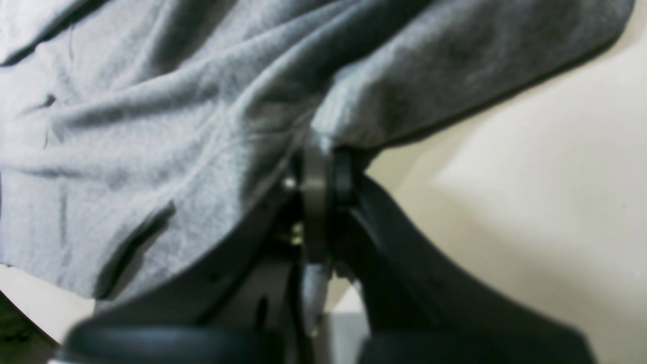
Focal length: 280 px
(1) distance from camera to the spot at pixel 488,176?
A) 0.103m B) 0.180m
Solution: A
(2) Which one is farther, camera-wise: the spot at pixel 399,259 or the spot at pixel 615,144?
A) the spot at pixel 399,259 B) the spot at pixel 615,144
Solution: B
(3) How far from the camera would you say the spot at pixel 267,228 is?
A) 0.049m B) 0.074m C) 0.112m D) 0.169m
Solution: B
(4) The spot at pixel 412,249 and the spot at pixel 597,299: which is further from the camera?
A) the spot at pixel 597,299 B) the spot at pixel 412,249
Solution: A
